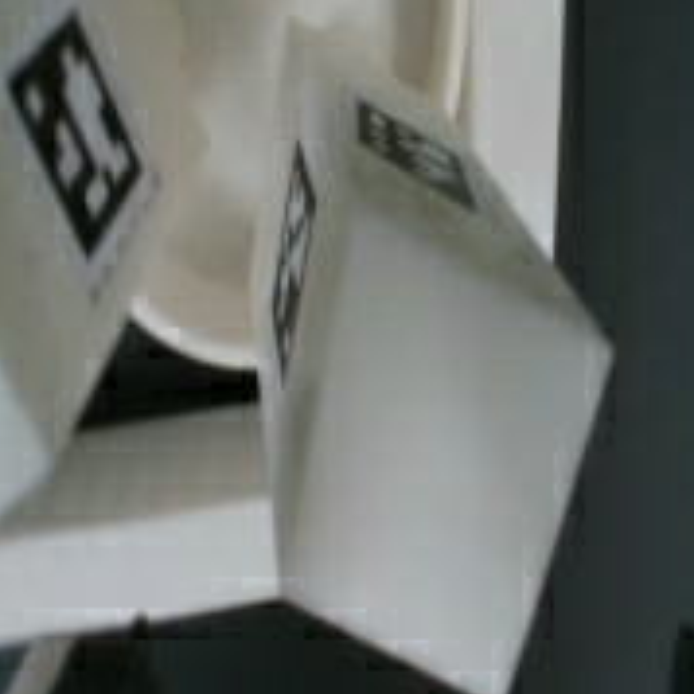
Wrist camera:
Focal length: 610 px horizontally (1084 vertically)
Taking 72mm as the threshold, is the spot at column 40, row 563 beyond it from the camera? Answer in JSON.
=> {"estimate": true}
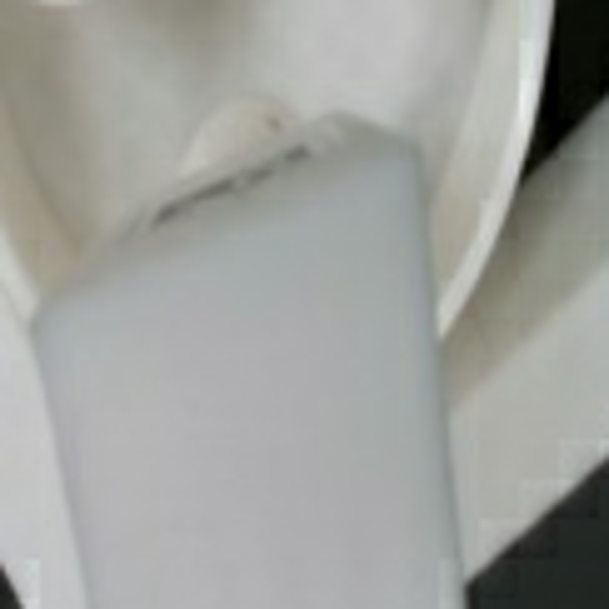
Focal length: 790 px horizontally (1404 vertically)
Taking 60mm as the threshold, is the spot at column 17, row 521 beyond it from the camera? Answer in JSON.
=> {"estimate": true}
